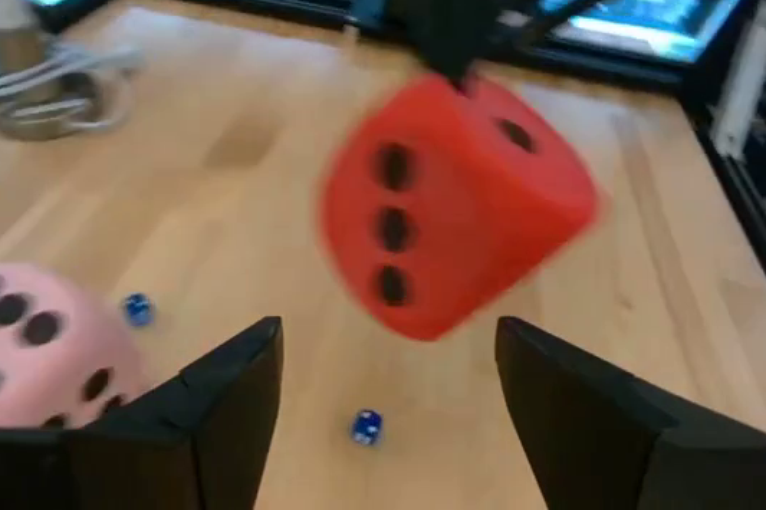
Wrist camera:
Input: Does the pink die near [7, 352] lie left or right of the jaws? Answer in JSON.
Output: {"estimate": "left"}
Input: What is the projected distance from the fingertips to the pink die near [7, 352] along the approach direction, in millimeters? Answer in JSON.
Output: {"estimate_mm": 69}
Input: Am I to the right of the red die near [460, 194], meaning I should slide left? Answer in JSON.
Output: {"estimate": false}
Input: The red die near [460, 194] is how far from the camera, in millimeters? Answer in JSON.
Output: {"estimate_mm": 166}
Input: How far does the camera sit from the tiny blue die near [368, 423], in millimeters? Answer in JSON.
Output: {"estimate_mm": 267}
Input: If I want the jaws centered on the pink die near [7, 352] vertically in the wrist view, how far up or down do I go, in millimeters? Answer in JSON. Count down as positive.
Output: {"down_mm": 47}
